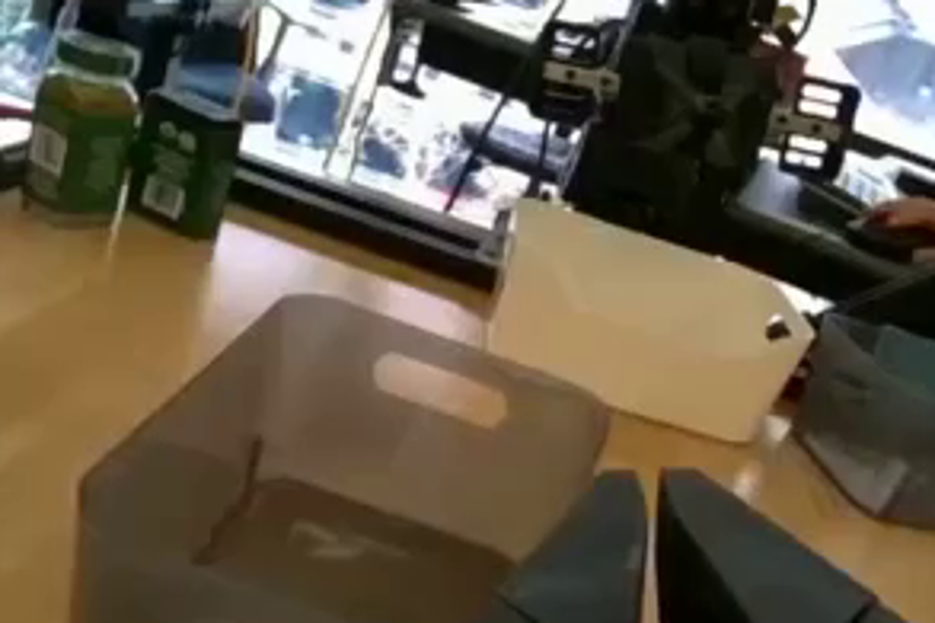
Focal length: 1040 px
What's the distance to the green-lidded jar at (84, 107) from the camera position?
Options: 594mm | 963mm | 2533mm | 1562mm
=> 594mm
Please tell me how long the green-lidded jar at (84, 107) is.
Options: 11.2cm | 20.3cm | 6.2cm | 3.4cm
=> 11.2cm
